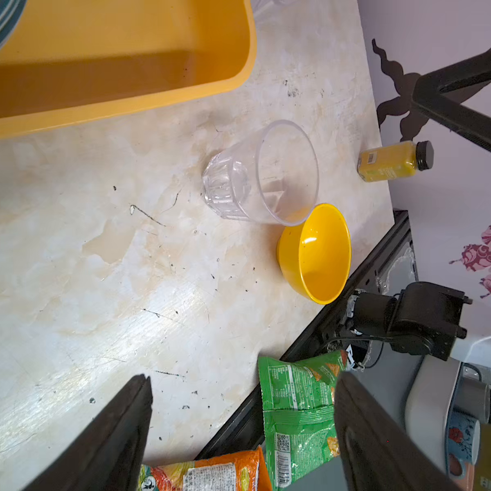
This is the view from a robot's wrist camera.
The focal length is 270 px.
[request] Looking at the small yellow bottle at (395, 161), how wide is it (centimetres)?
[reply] Probably around 5.1 centimetres.
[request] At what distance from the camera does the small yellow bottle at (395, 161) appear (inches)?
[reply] Roughly 17.6 inches from the viewpoint.
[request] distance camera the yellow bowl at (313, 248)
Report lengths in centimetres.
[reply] It's 37.4 centimetres away.
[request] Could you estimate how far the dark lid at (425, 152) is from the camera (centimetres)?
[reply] Looks like 41.9 centimetres.
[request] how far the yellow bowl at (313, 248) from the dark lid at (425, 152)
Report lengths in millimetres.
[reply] Straight line: 231 millimetres.
